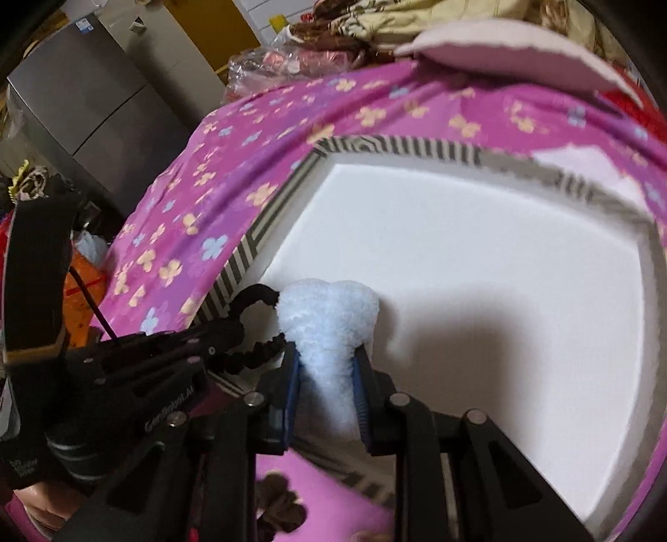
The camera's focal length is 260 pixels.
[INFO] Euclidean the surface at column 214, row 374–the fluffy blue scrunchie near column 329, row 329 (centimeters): 10.6
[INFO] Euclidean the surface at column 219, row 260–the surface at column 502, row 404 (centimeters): 26.7
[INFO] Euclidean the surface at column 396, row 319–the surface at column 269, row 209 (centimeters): 13.1
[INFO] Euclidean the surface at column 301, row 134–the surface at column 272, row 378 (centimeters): 30.7
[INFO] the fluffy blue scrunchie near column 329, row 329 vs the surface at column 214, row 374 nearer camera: fluffy blue scrunchie near column 329, row 329
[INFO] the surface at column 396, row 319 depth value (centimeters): 15.2
